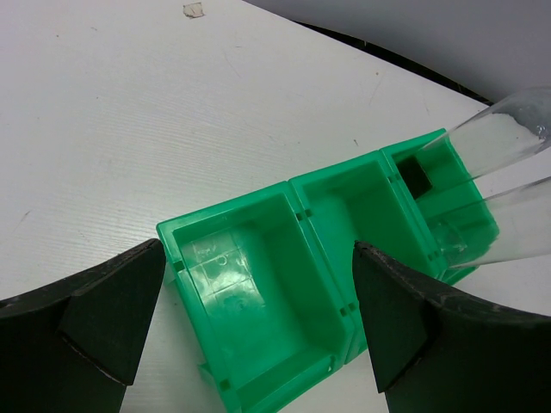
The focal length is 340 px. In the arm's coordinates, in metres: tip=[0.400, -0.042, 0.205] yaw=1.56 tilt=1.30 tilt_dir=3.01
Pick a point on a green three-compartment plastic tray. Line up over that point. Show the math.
Green three-compartment plastic tray: pixel (261, 260)
Going straight down, the gripper lands at: (199, 286)
Offset right in the image ≈ 0.077 m
Offset up in the image ≈ 0.043 m
Image right, in the arm's axes = (cos(yaw), sin(yaw)) = (cos(1.56), sin(1.56)) = (0.011, 1.000)
Image up, in the arm's axes = (-sin(yaw), cos(yaw)) = (-1.000, 0.011)
Move = offset right * image right + offset up * image up = 0.077 * (0.011, 1.000) + 0.043 * (-1.000, 0.011) = (-0.042, 0.077) m
Goal = tip + move = (0.400, -0.042) + (-0.042, 0.077) = (0.358, 0.035) m
Length of the move = sqrt((-0.042)^2 + 0.077^2) = 0.088 m
Lined up already (within 0.02 m)? 0.088 >= 0.02, so no
